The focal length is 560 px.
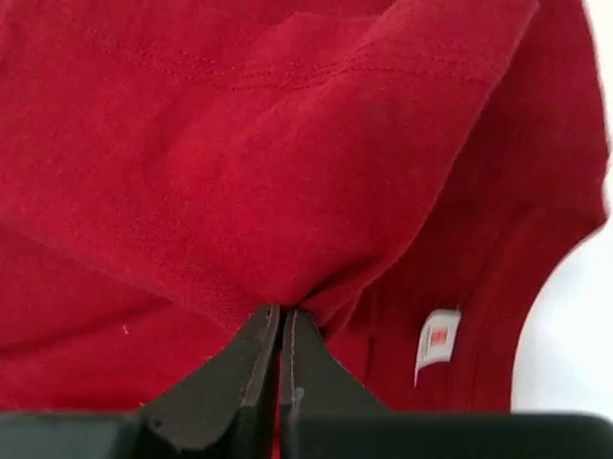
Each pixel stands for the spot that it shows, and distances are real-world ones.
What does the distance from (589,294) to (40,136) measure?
21.4cm

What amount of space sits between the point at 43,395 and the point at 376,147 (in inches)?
8.52

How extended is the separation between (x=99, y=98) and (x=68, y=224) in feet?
0.160

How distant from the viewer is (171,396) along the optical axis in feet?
0.282

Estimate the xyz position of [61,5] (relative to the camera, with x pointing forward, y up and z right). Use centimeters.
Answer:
(21.7, 8.5, -9.3)

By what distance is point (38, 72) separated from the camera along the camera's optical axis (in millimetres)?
217

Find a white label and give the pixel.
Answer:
[437, 337]

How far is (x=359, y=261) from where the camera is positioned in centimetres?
14.2

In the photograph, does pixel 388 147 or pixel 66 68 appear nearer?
pixel 388 147

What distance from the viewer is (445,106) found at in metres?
0.140

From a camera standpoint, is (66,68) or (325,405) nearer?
(325,405)

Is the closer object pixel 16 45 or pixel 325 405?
pixel 325 405

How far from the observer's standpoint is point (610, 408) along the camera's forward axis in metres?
0.222

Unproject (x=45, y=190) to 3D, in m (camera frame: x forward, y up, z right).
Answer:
(0.206, 0.014, -0.096)

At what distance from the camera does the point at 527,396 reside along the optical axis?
0.230 m

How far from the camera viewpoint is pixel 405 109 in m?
0.140

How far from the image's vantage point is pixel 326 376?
0.095 meters

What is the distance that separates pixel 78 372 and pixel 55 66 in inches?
5.45
